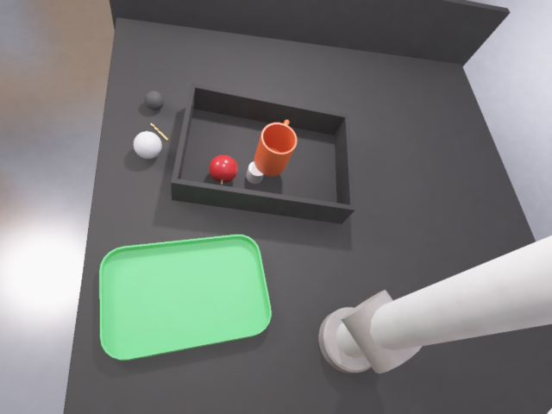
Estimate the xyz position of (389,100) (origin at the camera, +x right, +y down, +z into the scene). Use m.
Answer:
(0.328, -0.308, 1.065)

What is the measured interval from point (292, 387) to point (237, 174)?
17.69 inches

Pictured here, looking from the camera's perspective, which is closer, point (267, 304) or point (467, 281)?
point (467, 281)

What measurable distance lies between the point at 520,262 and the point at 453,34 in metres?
1.026

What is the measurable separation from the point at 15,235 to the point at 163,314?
1191 mm

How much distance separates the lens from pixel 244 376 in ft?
2.157

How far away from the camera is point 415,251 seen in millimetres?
858

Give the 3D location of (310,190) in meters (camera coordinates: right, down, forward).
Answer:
(0.080, -0.039, 0.861)

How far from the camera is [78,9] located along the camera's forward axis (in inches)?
82.51

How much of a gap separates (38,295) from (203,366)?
1104 mm

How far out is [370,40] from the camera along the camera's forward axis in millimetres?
1105

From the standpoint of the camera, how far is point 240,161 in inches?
33.49

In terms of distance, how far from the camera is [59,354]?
53.17 inches

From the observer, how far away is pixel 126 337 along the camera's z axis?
0.638 meters

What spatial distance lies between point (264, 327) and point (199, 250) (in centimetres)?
19.6

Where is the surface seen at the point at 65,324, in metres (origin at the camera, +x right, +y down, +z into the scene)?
(-0.797, 0.447, 1.398)

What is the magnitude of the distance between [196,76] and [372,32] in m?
0.535

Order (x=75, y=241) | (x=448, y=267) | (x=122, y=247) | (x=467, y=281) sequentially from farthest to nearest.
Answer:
(x=75, y=241) → (x=448, y=267) → (x=122, y=247) → (x=467, y=281)

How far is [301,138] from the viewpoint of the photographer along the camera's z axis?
36.35 inches

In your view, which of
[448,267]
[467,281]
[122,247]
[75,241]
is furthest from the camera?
[75,241]

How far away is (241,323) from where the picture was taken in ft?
2.273

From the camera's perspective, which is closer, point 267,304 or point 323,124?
point 267,304

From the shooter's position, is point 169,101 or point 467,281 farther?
point 169,101
